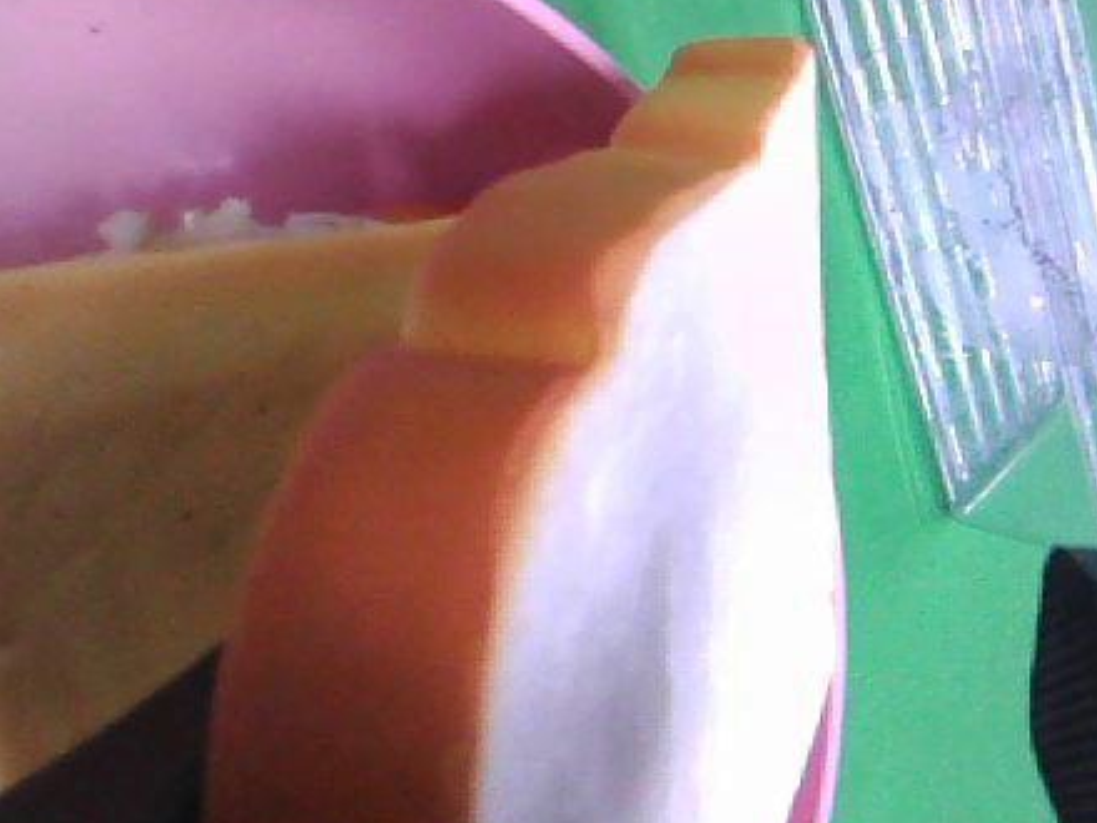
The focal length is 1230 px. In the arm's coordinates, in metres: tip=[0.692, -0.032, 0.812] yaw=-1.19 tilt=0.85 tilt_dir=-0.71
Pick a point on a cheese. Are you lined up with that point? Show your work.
Cheese: pixel (110, 402)
Spot straight below the gripper: (300, 528)
Offset right in the picture ≈ -0.039 m
Offset up in the picture ≈ 0.022 m
Picture right, in the arm's axes = (cos(yaw), sin(yaw)) = (cos(-1.19), sin(-1.19)) = (0.372, -0.928)
Picture up, in the arm's axes = (-sin(yaw), cos(yaw)) = (0.928, 0.372)
Move = offset right × picture right + offset up × picture up = -0.039 × (0.372, -0.928) + 0.022 × (0.928, 0.372) = (0.006, 0.044) m
Target = tip + move = (0.692, -0.032) + (0.006, 0.044) = (0.698, 0.012) m
Length of the move = √(0.006² + 0.044²) = 0.044 m
Lined up (within 0.02 m)? 0.044 ≥ 0.02, so no
